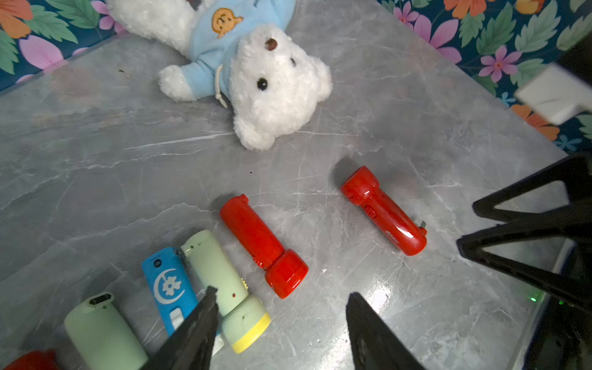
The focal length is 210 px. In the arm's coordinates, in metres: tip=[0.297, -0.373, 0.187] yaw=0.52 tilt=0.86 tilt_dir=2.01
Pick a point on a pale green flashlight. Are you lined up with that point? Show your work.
Pale green flashlight: pixel (224, 282)
Going straight down, the gripper lands at: (274, 287)
Offset right in the picture: about -0.052 m
Offset up in the picture: about 0.006 m
Picture right, in the arm's axes = (cos(yaw), sin(yaw)) = (cos(0.52), sin(0.52)) = (0.868, 0.497)
Picture up, in the arm's axes = (-sin(yaw), cos(yaw)) = (-0.497, 0.868)
Move = offset right * picture right + offset up * picture up = -0.052 * (0.868, 0.497) + 0.006 * (-0.497, 0.868) = (-0.048, -0.021) m
Target = tip + move = (0.297, -0.373) + (-0.048, -0.021) = (0.249, -0.394) m
Length of the move = sqrt((-0.048)^2 + (-0.021)^2) = 0.052 m
Lined up (within 0.02 m)? 0.052 >= 0.02, so no
